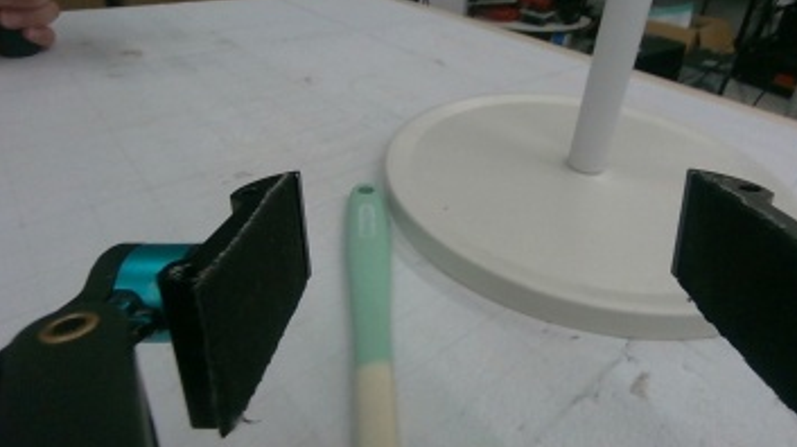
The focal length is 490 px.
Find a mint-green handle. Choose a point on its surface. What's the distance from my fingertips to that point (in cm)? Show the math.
Where the fingertips would meet: at (479, 208), depth ≈ 11.2 cm
Mint-green handle: at (369, 222), depth ≈ 21.1 cm
Ahead = object depth − fingertip depth = 21.1 − 11.2 = 9.9 cm
Right of the fingertips ≈ -4.0 cm
Down from the fingertips ≈ 1.2 cm
Straight-line distance = √(ahead² + right² + down²) = √(9.9² + (-4.0)² + 1.2²) = 10.7 cm
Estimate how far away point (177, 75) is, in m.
0.360
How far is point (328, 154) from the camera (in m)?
0.272
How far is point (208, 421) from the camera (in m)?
0.065
